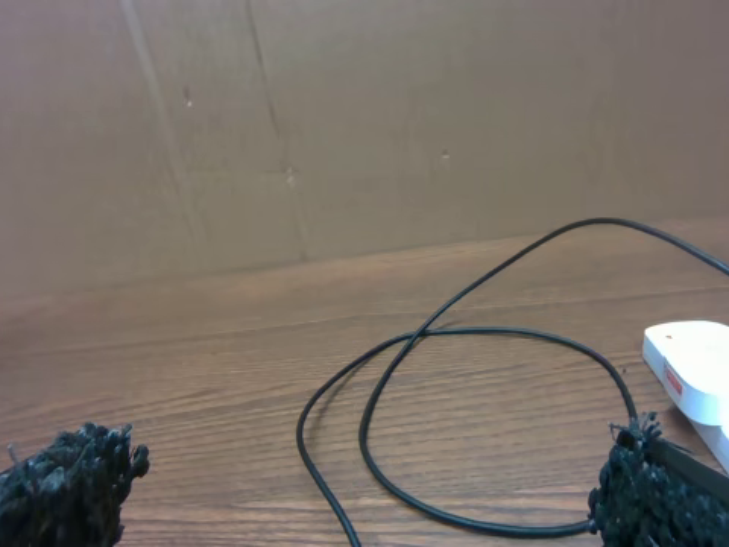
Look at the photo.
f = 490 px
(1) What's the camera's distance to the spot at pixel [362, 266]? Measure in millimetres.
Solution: 612 millimetres.
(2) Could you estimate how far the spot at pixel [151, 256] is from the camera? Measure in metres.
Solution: Somewhere near 0.684 metres.
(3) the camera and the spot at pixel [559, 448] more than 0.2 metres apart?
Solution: Yep.
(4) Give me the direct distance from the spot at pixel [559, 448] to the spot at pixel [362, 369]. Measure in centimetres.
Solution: Estimated: 17.3 centimetres.
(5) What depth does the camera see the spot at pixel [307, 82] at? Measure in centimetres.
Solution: About 56.5 centimetres from the camera.
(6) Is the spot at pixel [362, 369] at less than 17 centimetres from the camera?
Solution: Nope.
